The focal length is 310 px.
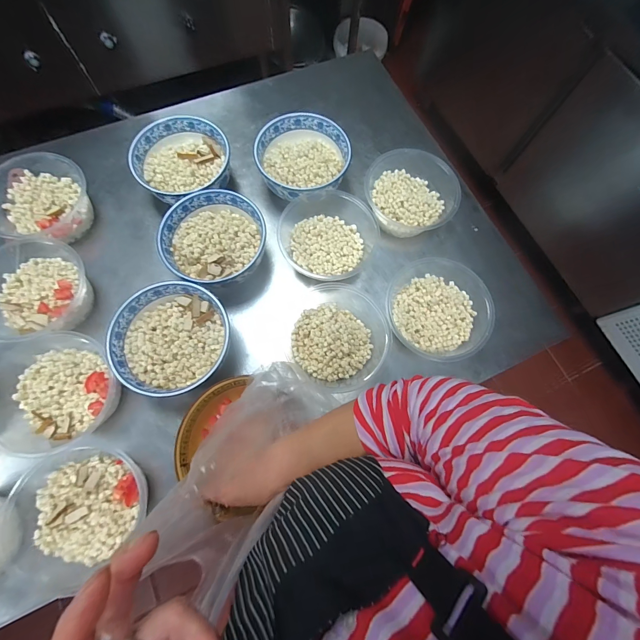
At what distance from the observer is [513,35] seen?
1.132 m

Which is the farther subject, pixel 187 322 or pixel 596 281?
pixel 596 281

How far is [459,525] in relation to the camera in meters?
0.187

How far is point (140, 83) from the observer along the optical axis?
1.233 metres

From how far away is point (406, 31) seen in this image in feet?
5.697

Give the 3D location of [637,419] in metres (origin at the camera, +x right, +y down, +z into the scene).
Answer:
(1.295, 0.405, 1.268)

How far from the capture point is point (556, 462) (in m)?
0.179

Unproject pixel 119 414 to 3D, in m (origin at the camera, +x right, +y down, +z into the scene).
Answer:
(-0.310, 0.147, 0.482)

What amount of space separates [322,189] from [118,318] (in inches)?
15.45

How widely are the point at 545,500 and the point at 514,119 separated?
1.534 m

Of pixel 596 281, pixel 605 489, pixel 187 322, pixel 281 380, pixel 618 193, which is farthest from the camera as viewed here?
pixel 596 281

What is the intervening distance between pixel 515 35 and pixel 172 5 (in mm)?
1255

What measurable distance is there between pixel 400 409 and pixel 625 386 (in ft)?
4.887

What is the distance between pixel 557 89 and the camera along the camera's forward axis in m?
1.068

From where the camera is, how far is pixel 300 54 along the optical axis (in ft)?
5.099

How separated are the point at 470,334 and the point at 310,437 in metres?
0.329

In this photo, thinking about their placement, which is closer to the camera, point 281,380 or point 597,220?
point 281,380

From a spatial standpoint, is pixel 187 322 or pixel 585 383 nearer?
pixel 187 322

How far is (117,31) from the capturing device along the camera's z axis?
108.9 cm

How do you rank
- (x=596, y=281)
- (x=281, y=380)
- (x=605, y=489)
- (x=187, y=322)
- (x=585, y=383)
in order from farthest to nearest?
(x=585, y=383)
(x=596, y=281)
(x=187, y=322)
(x=281, y=380)
(x=605, y=489)

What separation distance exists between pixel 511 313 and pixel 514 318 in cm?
1.0

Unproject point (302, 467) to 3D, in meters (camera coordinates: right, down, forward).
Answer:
(-0.019, 0.157, 0.331)

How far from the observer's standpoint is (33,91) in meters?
1.160
